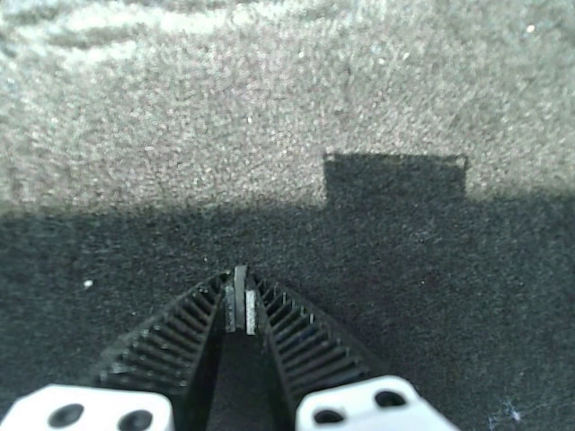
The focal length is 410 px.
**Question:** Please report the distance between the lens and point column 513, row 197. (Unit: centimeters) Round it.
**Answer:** 13

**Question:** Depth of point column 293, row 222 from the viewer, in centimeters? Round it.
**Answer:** 13

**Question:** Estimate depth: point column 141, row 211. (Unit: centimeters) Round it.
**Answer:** 13

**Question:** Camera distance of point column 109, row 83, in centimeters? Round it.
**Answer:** 12

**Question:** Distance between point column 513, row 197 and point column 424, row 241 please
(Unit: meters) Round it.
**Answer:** 0.03

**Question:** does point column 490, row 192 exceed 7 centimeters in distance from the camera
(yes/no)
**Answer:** Yes

